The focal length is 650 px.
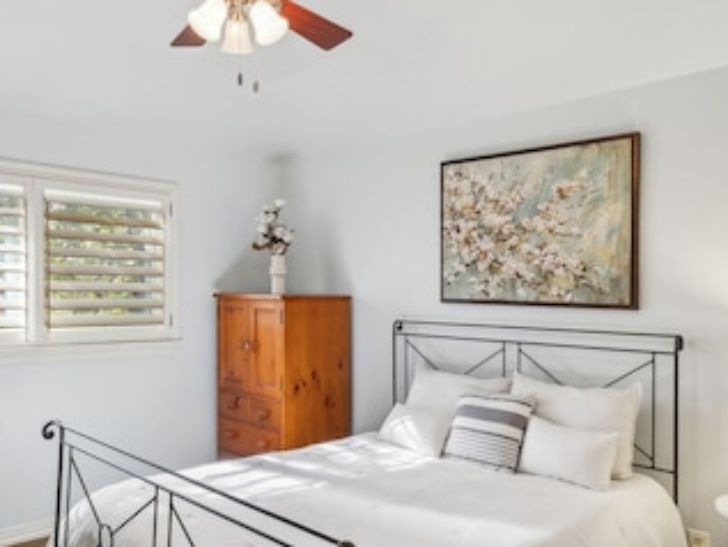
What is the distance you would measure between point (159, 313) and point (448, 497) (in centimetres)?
247

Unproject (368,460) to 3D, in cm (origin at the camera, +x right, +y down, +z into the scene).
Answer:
(1, 91, 309)

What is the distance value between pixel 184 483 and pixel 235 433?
1.79 meters

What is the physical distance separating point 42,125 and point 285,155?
5.81 feet

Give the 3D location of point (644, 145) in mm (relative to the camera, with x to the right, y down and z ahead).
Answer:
(1303, -588, 3264)

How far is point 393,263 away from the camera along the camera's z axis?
4248 millimetres

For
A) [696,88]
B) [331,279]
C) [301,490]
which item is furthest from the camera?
[331,279]

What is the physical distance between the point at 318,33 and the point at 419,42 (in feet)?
4.08

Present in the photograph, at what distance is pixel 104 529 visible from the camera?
223cm

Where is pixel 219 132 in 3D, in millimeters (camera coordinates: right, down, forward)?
(-982, -931, 4307)

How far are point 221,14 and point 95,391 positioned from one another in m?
2.68

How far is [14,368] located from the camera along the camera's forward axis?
349 centimetres

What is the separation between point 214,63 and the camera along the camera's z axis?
3.58 meters

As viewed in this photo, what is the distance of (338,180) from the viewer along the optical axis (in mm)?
4581

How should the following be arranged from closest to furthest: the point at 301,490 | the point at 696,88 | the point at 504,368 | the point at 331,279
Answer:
the point at 301,490
the point at 696,88
the point at 504,368
the point at 331,279

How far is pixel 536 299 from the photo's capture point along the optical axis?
3.56m

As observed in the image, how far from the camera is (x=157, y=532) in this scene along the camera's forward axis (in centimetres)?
208

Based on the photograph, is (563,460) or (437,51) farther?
(437,51)

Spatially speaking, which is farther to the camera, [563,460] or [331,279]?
[331,279]

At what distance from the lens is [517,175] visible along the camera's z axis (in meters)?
3.65

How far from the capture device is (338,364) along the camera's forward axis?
433cm

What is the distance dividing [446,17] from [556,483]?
7.03ft

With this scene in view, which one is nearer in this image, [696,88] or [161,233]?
[696,88]
